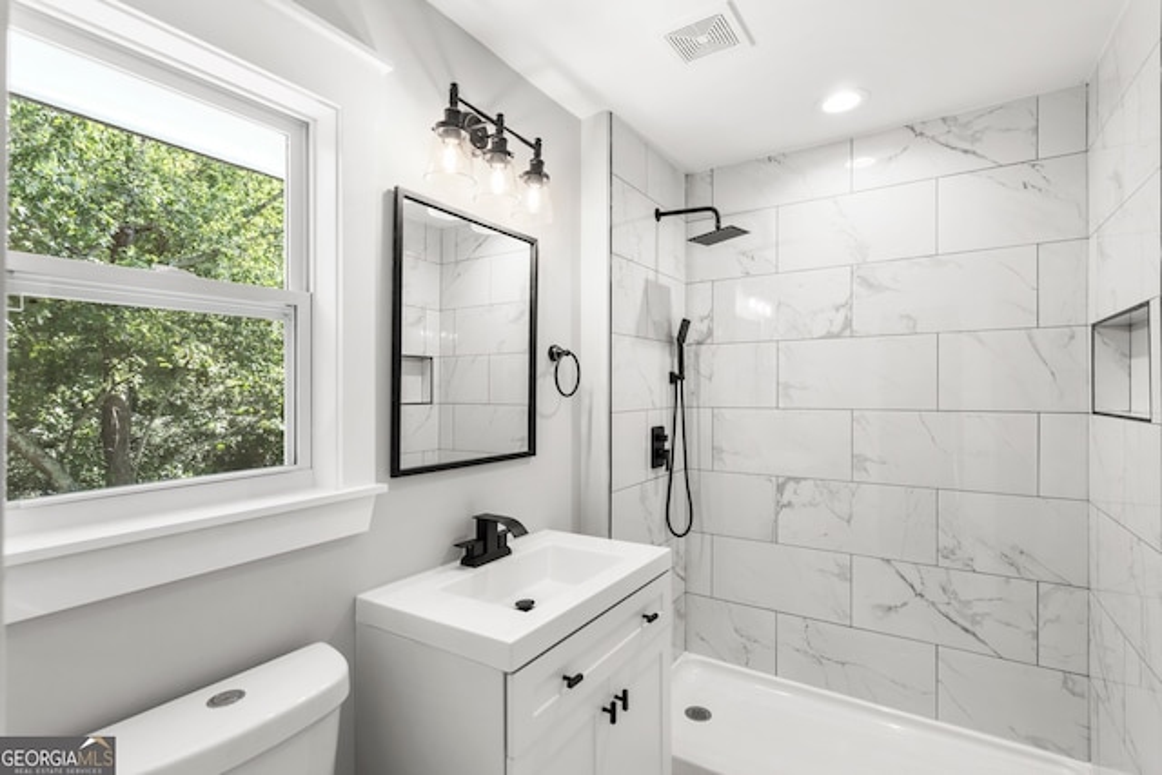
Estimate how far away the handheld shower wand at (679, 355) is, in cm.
270.0
